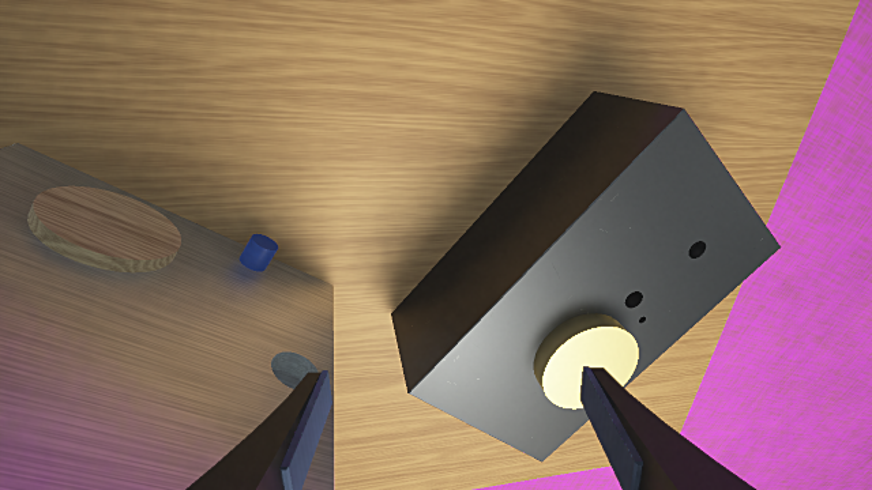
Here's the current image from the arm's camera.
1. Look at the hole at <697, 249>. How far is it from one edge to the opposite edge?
1.0 cm.
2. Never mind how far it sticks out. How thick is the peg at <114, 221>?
5.2 cm.
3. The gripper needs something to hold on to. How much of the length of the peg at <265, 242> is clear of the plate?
1.4 cm.
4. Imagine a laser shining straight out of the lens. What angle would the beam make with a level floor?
62°.
